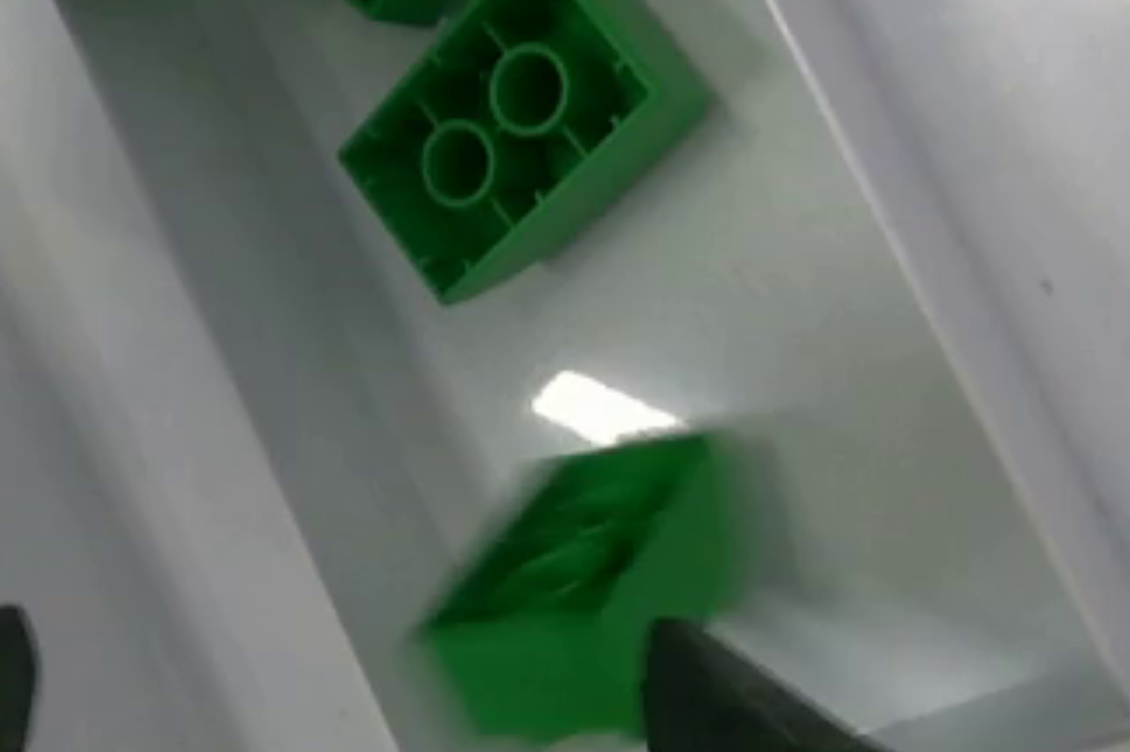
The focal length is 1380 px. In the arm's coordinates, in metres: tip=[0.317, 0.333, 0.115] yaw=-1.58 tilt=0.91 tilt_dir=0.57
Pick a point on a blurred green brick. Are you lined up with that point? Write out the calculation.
Blurred green brick: pixel (582, 582)
Going straight down, the gripper lands at: (556, 565)
Gap right in the picture ≈ 0.003 m
Gap up in the picture ≈ -0.002 m
Picture right, in the arm's axes = (cos(yaw), sin(yaw)) = (cos(-1.58), sin(-1.58)) = (-0.009, -1.000)
Picture up, in the arm's axes = (-sin(yaw), cos(yaw)) = (1.000, -0.009)
Move = gap right × picture right + gap up × picture up = 0.003 × (-0.009, -1.000) + (-0.002) × (1.000, -0.009) = (-0.002, -0.003) m
New position = tip + move = (0.317, 0.333) + (-0.002, -0.003) = (0.315, 0.330) m
Distance to move = √((-0.002)² + (-0.003)²) = 0.004 m
Lined up (within 0.02 m)? 0.004 < 0.02, so yes
